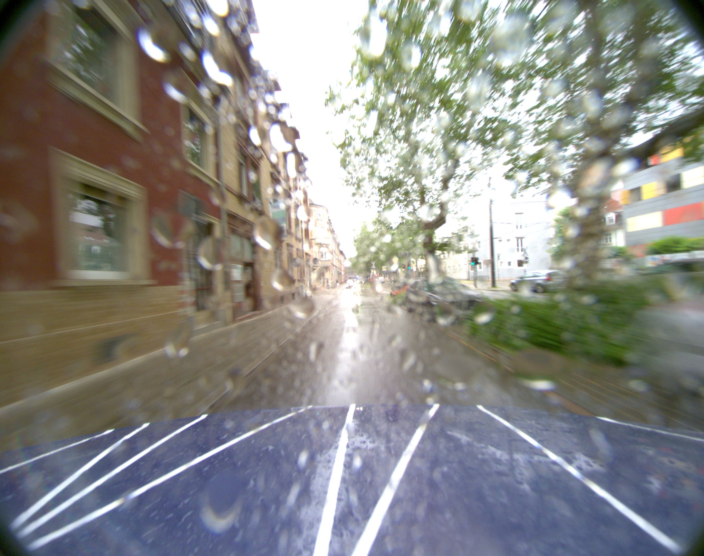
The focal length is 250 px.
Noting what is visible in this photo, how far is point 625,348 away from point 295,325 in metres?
8.50

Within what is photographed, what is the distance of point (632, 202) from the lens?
24.7 metres

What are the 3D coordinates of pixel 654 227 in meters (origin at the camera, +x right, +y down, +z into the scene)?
(27.41, -4.88, 22.51)

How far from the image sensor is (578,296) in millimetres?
4757

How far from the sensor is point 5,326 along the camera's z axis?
3.11 metres

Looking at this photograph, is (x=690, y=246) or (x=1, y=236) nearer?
(x=1, y=236)

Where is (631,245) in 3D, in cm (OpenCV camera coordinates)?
(2751, -349, 2442)

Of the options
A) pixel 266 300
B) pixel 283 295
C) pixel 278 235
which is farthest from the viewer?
pixel 283 295

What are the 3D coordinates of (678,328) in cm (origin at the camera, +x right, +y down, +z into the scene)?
(527, 76, 400)

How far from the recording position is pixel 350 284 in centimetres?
4668

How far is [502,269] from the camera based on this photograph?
1551 inches

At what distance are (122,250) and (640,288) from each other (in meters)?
16.6

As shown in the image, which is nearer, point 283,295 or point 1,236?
point 1,236

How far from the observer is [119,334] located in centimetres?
454

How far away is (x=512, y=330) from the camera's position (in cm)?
473

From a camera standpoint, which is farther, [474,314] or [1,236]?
[474,314]

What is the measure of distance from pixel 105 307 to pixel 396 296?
1529cm

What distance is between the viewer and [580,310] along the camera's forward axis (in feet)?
15.4

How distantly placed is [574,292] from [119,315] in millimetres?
8662

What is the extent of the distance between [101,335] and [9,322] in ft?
3.88

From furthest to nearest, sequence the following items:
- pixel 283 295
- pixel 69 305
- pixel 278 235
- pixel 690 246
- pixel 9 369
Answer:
pixel 690 246, pixel 283 295, pixel 278 235, pixel 69 305, pixel 9 369

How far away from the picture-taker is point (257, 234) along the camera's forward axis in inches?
440

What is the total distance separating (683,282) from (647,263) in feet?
57.5
